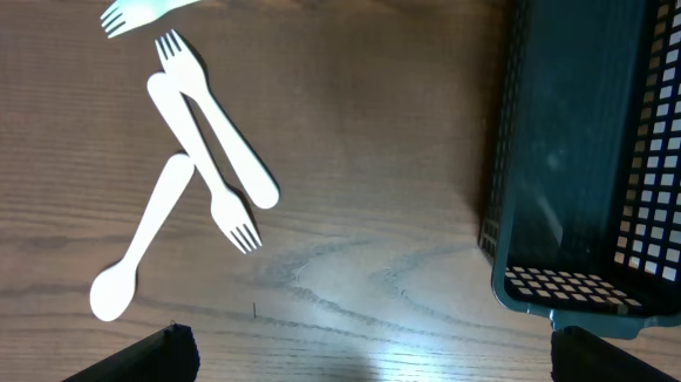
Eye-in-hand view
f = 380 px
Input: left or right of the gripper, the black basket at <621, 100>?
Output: Right.
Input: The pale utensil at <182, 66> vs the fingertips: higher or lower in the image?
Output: Higher.
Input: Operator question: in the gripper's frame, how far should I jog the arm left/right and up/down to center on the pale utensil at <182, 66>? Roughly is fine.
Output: Left 15 centimeters / up 4 centimeters.
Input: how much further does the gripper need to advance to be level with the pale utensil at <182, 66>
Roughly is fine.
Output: 25 centimeters.
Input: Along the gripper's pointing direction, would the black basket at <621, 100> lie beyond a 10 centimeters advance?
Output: Yes.
